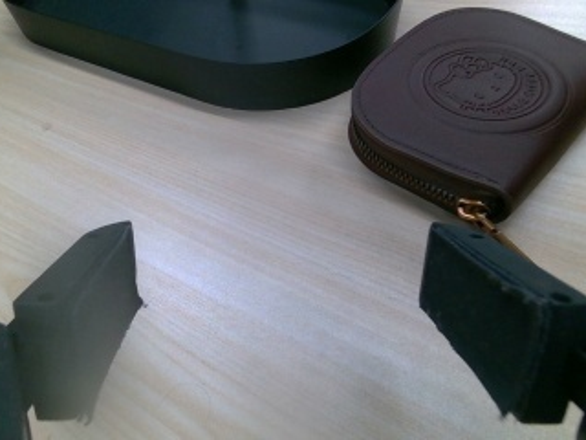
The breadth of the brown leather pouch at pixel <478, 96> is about 3.5 in.
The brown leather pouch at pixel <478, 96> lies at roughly 6.5 in from the camera.
